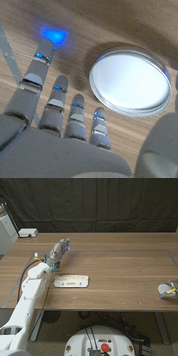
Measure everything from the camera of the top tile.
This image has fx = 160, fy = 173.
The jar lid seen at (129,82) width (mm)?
81
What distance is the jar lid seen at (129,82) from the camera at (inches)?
6.4
